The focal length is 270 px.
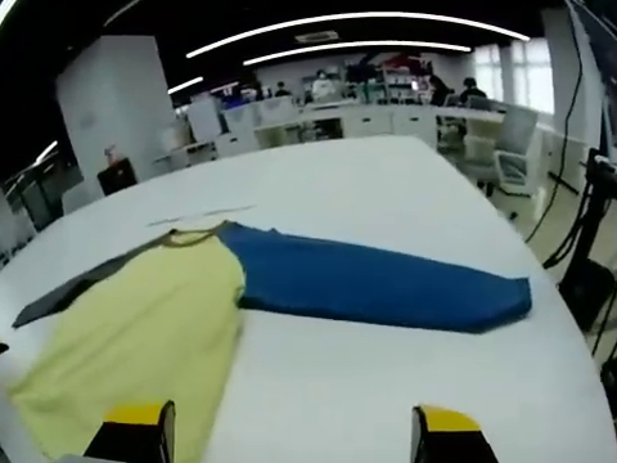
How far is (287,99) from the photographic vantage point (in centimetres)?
227.5

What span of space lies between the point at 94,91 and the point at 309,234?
339.7 cm

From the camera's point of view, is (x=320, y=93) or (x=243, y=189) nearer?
(x=243, y=189)

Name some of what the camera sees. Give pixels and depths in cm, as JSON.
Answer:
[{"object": "blue sleeve", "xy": [374, 282], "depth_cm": 26.3}, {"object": "table", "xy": [374, 400], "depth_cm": 15.4}]

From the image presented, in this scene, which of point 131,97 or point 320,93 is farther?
point 320,93

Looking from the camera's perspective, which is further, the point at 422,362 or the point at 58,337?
the point at 58,337

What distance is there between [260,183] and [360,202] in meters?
0.292

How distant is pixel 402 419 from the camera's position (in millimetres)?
138

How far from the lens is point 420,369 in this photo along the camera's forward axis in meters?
0.167

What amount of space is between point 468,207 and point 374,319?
291 mm

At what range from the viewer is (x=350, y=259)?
1.002ft

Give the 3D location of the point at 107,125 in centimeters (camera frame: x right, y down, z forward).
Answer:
(-216.8, -131.8, 228.3)

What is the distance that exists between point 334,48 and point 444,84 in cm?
235.9

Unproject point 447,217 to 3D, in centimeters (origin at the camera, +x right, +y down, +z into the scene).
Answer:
(20.5, -2.7, 36.7)

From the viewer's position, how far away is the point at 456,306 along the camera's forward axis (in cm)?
21.0

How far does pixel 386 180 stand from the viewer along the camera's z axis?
533 millimetres

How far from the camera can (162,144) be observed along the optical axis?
2503mm

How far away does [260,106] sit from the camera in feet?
7.532
